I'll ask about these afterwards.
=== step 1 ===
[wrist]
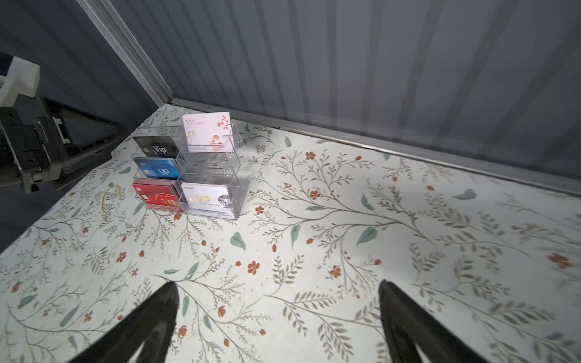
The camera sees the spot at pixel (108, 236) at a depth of 37.2 centimetres.
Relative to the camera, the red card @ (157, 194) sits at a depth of 34.5 centimetres.
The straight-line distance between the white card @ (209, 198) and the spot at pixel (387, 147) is 30.4 centimetres.
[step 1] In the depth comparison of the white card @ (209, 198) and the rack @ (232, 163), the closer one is the white card.
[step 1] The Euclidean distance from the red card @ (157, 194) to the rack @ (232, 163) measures 13.6 centimetres.
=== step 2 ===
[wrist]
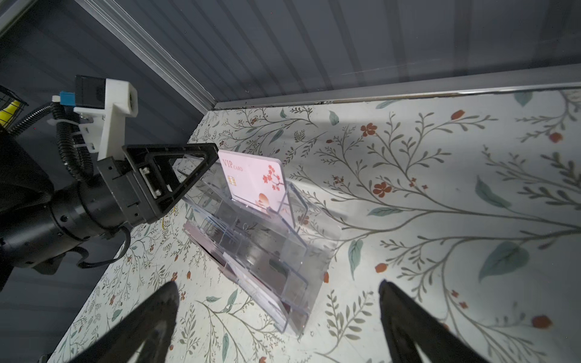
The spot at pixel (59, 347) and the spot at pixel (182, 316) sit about 44.1 centimetres from each other.
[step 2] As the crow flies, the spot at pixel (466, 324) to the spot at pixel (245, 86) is 49.5 centimetres.
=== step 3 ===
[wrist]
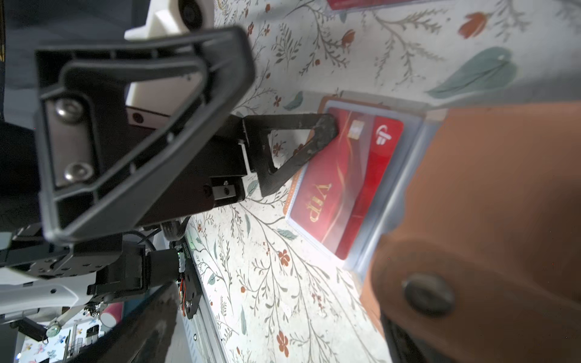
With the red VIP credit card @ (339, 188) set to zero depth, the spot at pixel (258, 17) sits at 12.5 centimetres.
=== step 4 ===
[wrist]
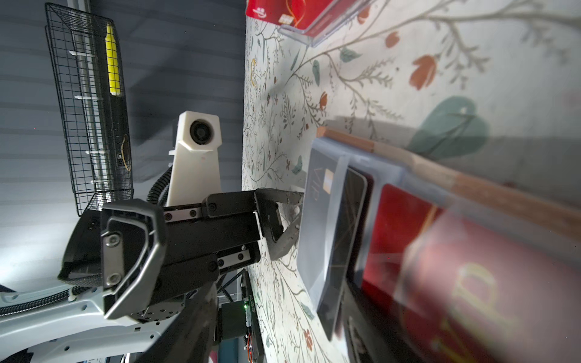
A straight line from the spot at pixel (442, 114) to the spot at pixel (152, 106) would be 65.3 centimetres long.
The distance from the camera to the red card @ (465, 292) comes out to 5.4 centimetres.
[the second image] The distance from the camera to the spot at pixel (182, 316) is 28.1 centimetres.
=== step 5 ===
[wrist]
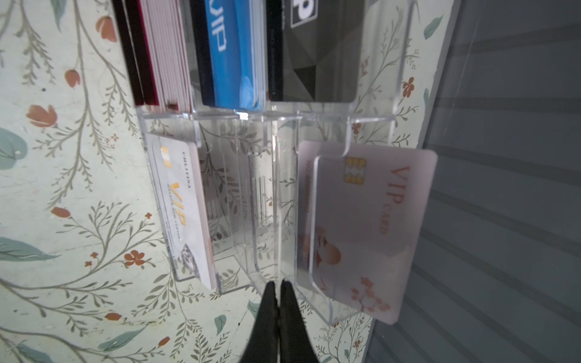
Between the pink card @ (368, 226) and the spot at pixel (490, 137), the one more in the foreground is the pink card @ (368, 226).
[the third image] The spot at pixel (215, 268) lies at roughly 31.7 centimetres from the camera.
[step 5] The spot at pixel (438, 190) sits 28.0 centimetres from the camera.
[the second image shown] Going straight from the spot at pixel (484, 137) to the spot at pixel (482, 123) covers 1.4 centimetres.
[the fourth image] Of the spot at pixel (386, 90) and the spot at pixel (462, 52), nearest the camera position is the spot at pixel (462, 52).
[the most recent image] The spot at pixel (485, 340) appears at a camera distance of 24.3 centimetres.
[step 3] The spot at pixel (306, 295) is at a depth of 17.6 centimetres.
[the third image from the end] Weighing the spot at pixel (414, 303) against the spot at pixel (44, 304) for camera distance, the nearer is the spot at pixel (414, 303).
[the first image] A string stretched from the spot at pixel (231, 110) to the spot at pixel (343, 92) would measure 30.4 centimetres.
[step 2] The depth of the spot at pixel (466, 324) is 13.0 centimetres.
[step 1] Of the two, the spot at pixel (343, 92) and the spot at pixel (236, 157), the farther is the spot at pixel (236, 157).
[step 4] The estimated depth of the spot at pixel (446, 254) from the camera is 5.8 centimetres.
